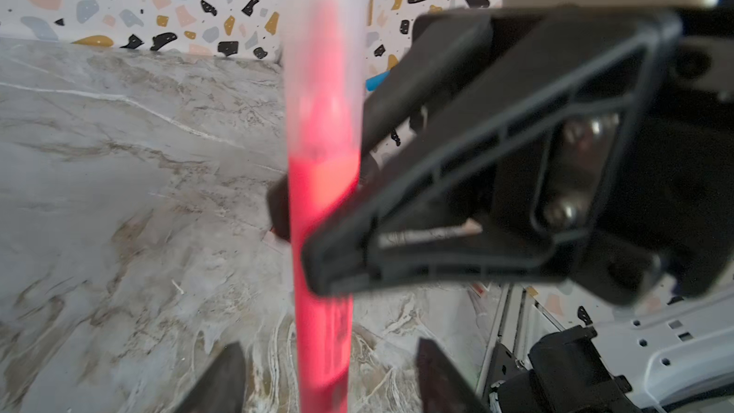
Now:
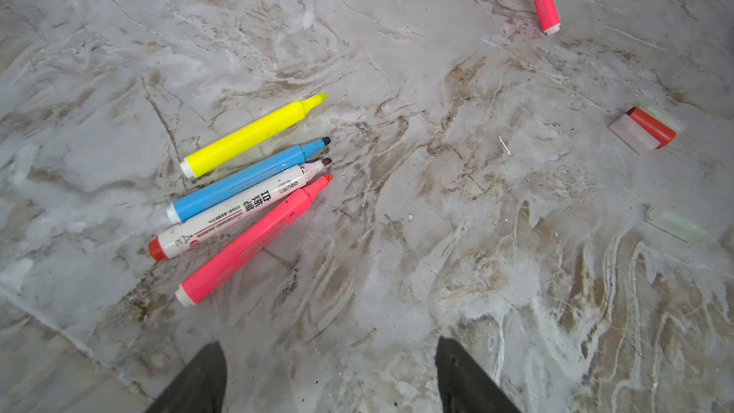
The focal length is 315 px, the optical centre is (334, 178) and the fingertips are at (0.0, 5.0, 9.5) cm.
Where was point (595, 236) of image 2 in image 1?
[260, 335]
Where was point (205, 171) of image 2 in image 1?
out of view
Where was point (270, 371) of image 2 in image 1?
out of view
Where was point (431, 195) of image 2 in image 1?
[96, 373]
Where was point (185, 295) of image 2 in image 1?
out of view
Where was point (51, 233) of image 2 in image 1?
out of view
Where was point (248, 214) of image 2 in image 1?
out of view
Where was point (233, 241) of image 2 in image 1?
out of view
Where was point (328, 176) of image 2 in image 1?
out of view
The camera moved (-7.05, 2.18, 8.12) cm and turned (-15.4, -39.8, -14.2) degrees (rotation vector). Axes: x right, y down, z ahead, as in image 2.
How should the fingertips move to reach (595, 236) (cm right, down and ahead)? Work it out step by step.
In image 1: (260, 335)
Lens distortion: small
Corrected for the turn = (260, 335) rotated by (15.4, 39.8, 14.2) degrees = (460, 249)
Disparity in x = 460 − 595 = -135 px
Pixels from centre = 460 − 334 = 126 px
Depth = (focal length × move right − pixels from centre × move ahead) ÷ disparity = (315 × (-7.05) − 126 × 8.12) ÷ (-135) = (-2220.75 − 1023.12) ÷ (-135) = -3243.87 ÷ (-135) = 24.0 cm
Right of the camera ≈ 20.0 cm
Down from the camera ≈ 4.1 cm
From the fingertips = (right, down, depth) − fingertips = (20.0, 4.1, 24.0) − (0.0, 5.0, 9.5) = (20.0, -0.9, 14.5) cm
Would closing now pinch that exact spot? no
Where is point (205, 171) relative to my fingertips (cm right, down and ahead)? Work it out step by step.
In image 1: out of view, so can't triangulate
Depth ≈ 22.4 cm
Right of the camera = (x − centre x) × depth ÷ focal length = (205 − 334) × 22.4 ÷ 315 = -9.2 cm
Down from the camera = (y − centre y) × depth ÷ focal length = (171 − 178) × 22.4 ÷ 315 = -0.5 cm
From the fingertips = (right, down, depth) − fingertips = (-9.2, -0.5, 22.4) − (0.0, 5.0, 9.5) = (-9.2, -5.5, 12.9) cm
Would closing now pinch that exact spot? no
